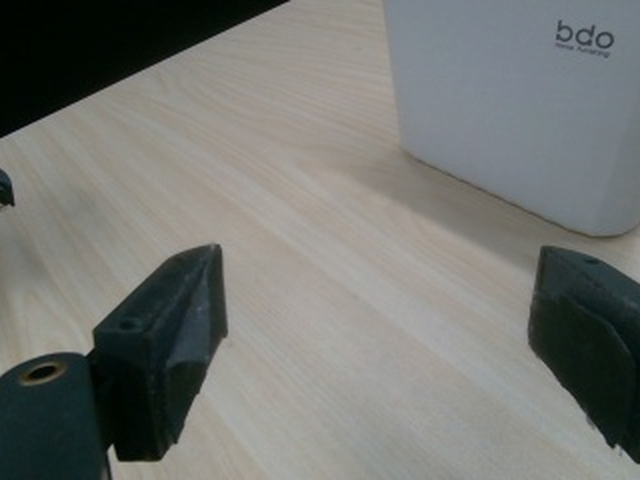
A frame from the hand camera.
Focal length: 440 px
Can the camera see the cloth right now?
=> No
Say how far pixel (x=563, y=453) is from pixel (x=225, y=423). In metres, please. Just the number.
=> 0.129
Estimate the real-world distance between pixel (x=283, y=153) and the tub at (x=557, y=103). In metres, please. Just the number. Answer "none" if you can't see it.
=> 0.185
